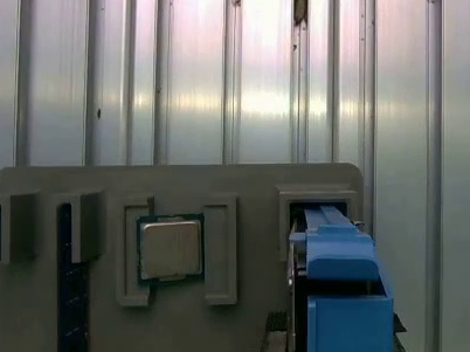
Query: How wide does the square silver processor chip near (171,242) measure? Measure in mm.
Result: 31 millimetres
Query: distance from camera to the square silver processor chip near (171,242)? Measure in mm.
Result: 252 millimetres
